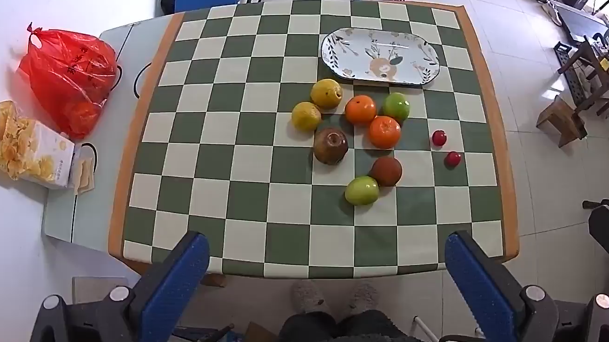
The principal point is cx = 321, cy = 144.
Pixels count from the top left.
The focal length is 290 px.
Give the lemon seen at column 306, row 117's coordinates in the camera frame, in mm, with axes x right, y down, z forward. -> (-36, -58, 518)
